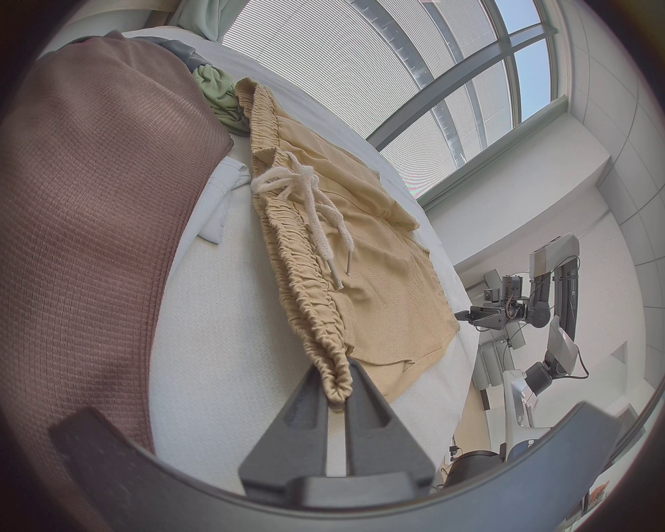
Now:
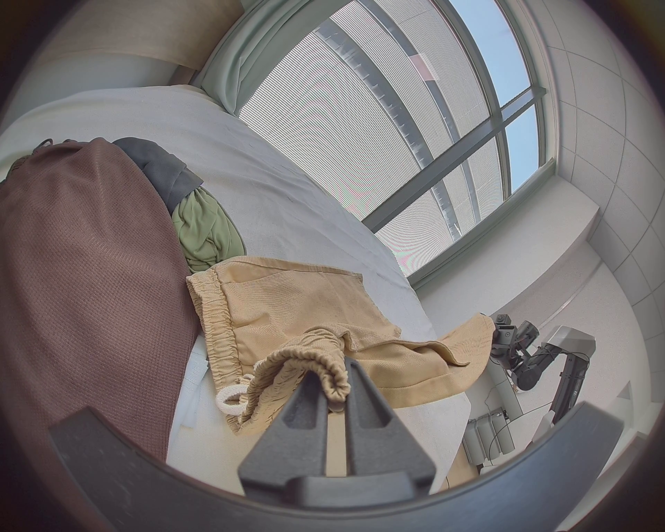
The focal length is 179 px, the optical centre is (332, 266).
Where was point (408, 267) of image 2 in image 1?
[414, 189]
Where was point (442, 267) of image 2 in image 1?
[450, 191]
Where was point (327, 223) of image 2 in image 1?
[332, 126]
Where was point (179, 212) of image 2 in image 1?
[198, 72]
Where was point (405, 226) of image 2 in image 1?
[410, 144]
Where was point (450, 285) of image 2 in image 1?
[458, 209]
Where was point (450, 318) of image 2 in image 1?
[457, 242]
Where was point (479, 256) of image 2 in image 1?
[488, 181]
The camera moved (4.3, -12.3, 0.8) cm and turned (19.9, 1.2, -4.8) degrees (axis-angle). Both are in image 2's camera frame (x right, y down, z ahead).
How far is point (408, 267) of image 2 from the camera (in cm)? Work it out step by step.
Same point in image 1: (414, 189)
Lens distortion: too large to triangulate
Depth ≈ 198.8 cm
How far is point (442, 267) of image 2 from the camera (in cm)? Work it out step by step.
Same point in image 1: (450, 191)
Lens distortion: too large to triangulate
Depth ≈ 195.3 cm
